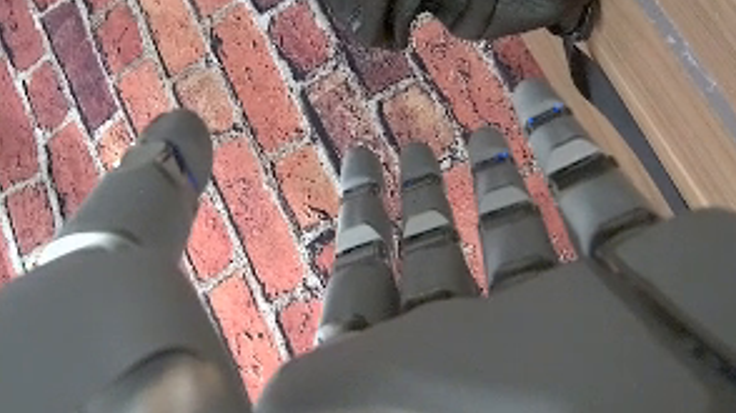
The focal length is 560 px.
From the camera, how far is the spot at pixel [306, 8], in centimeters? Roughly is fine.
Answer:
Around 67 cm.
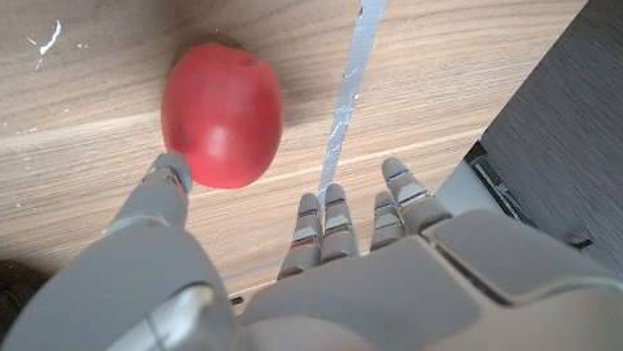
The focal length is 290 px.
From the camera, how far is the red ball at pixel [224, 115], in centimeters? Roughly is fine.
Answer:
Around 15 cm.
